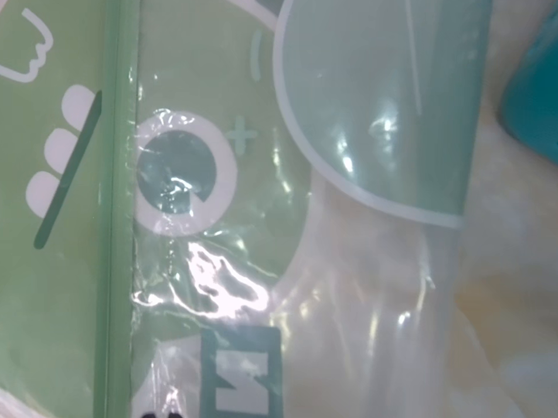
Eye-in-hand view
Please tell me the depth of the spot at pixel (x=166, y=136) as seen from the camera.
14.1 centimeters
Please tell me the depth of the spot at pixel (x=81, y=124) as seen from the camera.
13.5 centimeters
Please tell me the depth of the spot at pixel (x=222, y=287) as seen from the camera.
13.6 centimeters
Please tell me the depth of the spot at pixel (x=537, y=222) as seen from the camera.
16.8 centimeters
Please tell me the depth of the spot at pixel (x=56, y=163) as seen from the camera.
13.0 centimeters
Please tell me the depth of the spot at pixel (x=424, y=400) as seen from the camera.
14.7 centimeters
